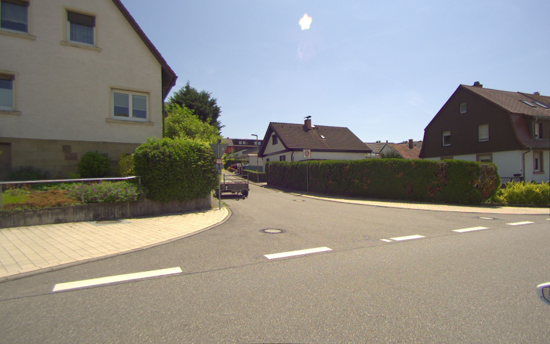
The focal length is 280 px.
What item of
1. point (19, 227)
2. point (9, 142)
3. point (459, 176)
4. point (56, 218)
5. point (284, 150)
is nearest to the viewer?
point (19, 227)

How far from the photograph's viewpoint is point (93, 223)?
7.73 m

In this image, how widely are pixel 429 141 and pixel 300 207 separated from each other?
911 inches

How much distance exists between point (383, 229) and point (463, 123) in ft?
78.6

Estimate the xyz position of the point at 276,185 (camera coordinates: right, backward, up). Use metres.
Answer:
(-0.09, -25.76, -0.98)

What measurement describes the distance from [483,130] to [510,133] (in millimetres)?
2366

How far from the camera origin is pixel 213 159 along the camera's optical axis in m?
12.0

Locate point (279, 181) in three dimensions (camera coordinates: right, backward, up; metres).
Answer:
(0.24, -25.20, -0.66)

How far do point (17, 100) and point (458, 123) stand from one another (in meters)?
31.2

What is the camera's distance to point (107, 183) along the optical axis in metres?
8.90

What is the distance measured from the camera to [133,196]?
29.7ft

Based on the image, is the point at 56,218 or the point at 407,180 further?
the point at 407,180

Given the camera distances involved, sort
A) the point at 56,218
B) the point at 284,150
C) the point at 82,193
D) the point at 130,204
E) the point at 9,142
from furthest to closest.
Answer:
the point at 284,150
the point at 9,142
the point at 130,204
the point at 82,193
the point at 56,218

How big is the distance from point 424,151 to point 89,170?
3008 cm

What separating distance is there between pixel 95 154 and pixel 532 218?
55.0 ft

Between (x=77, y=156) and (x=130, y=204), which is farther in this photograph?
(x=77, y=156)

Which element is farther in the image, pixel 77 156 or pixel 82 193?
pixel 77 156

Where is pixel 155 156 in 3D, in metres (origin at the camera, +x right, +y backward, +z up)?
(-4.19, -9.76, 0.60)

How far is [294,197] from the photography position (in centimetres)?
1730

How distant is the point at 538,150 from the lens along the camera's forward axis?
76.7ft

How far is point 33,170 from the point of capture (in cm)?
993

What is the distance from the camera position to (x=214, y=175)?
12.4m

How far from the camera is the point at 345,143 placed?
3694 centimetres
